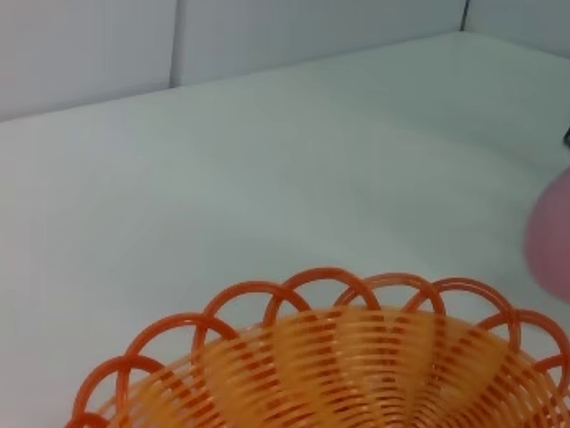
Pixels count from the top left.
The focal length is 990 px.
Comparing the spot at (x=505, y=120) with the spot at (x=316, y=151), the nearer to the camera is the spot at (x=316, y=151).
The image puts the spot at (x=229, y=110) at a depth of 611 millimetres.
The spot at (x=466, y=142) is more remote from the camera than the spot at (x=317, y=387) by 292 millimetres.
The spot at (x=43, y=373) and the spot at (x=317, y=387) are 92 millimetres apart.
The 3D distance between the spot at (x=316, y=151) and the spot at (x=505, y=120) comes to 174 millimetres.
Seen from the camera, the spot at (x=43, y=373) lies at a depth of 341 millimetres.
